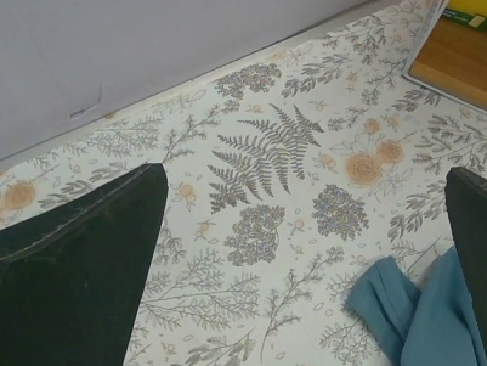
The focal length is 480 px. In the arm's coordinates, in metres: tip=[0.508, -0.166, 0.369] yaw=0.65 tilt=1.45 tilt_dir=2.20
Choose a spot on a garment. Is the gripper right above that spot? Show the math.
Garment: at (424, 330)
Going straight down, the gripper lands at: (248, 337)
Gap right in the picture ≈ 0.153 m
Gap up in the picture ≈ 0.004 m
Picture right, in the arm's axes = (cos(yaw), sin(yaw)) = (cos(0.65), sin(0.65)) = (0.796, 0.605)
Picture up, in the arm's axes = (-sin(yaw), cos(yaw)) = (-0.605, 0.796)
Move = gap right × picture right + gap up × picture up = 0.153 × (0.796, 0.605) + 0.004 × (-0.605, 0.796) = (0.119, 0.096) m
Target = tip + move = (0.508, -0.166) + (0.119, 0.096) = (0.627, -0.070) m
Length of the move = √(0.119² + 0.096²) = 0.153 m
Lined up (within 0.02 m)? 0.153 ≥ 0.02, so no
